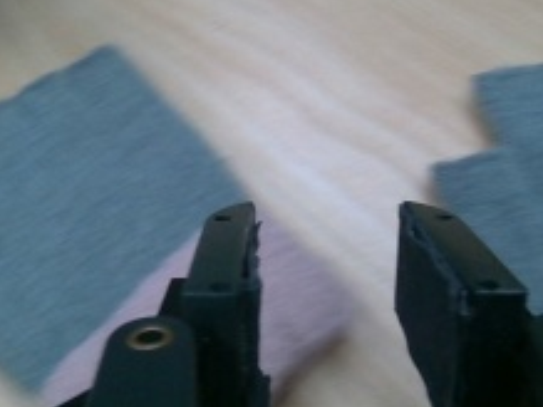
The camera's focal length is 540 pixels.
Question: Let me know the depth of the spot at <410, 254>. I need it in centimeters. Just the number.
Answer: 9.4

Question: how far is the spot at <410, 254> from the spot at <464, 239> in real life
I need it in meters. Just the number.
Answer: 0.011

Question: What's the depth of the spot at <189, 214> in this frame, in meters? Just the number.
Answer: 0.185

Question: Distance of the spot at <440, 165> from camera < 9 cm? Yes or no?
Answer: No

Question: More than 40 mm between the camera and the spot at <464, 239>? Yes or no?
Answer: Yes

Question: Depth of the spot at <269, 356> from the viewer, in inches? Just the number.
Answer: 6.3

